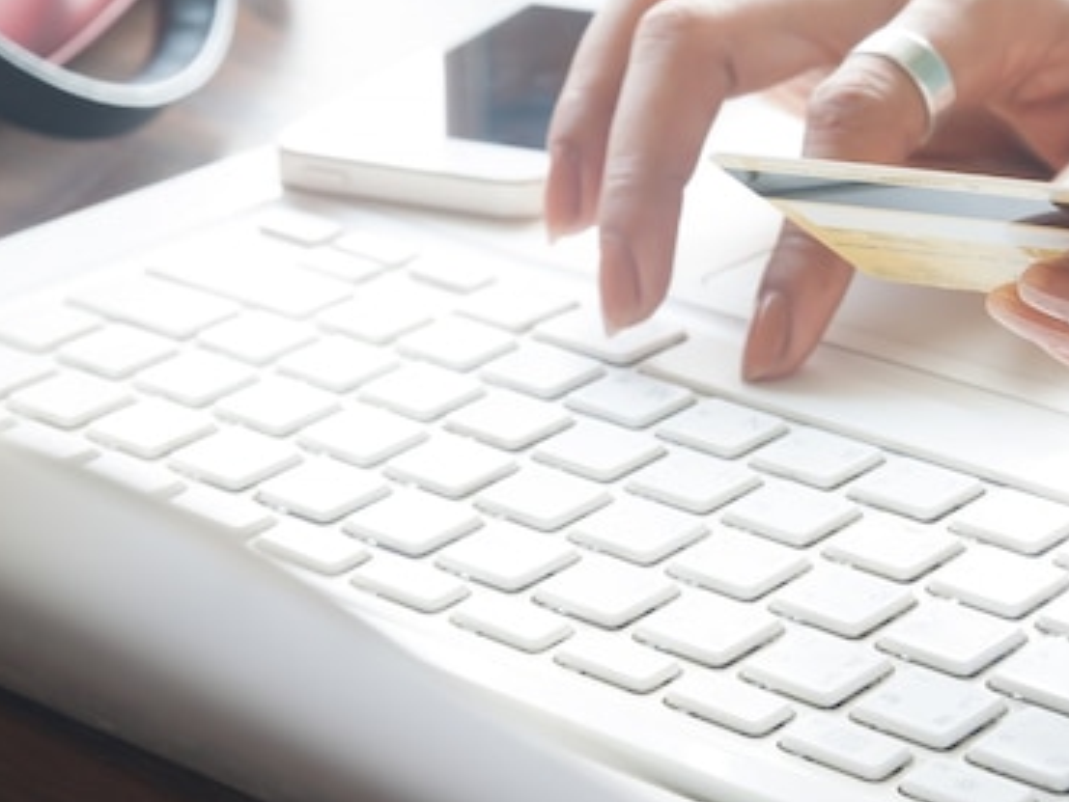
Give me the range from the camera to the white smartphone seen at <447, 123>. about 67.9 cm
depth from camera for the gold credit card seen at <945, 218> about 51.7 cm
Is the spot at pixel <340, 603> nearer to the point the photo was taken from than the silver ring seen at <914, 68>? yes
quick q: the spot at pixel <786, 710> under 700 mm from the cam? yes
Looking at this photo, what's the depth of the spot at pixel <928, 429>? about 56.8 cm
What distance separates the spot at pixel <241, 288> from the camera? about 61.6 cm
